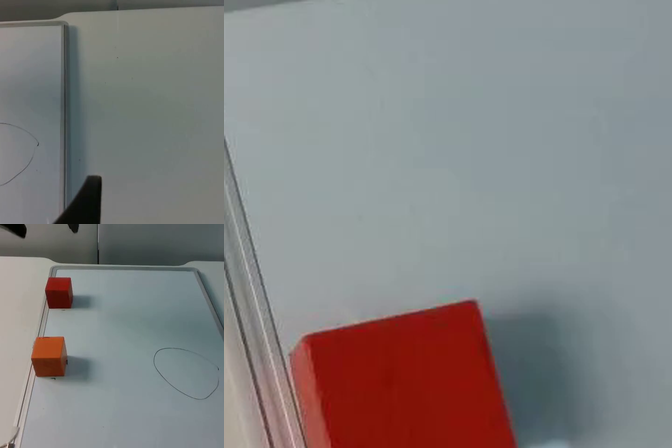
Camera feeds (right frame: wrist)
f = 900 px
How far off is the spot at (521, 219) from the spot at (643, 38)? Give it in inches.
Straight line: 3.8 inches.
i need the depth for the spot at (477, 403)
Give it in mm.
Around 250 millimetres.
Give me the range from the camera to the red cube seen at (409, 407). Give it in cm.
The red cube seen at (409, 407) sits about 24.6 centimetres away.
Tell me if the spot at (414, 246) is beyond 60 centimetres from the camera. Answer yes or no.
no
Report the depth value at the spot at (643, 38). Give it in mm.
It's roughly 376 millimetres from the lens.
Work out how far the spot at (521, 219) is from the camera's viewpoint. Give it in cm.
It's 33.5 centimetres away.
